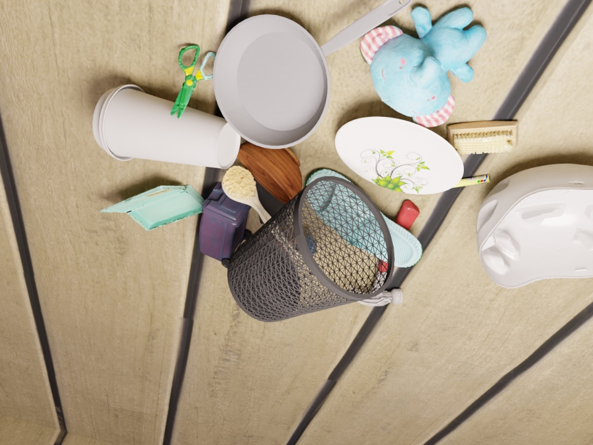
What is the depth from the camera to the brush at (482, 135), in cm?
95.5
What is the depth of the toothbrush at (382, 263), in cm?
121.8
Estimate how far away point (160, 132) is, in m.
0.901
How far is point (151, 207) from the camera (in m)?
1.167
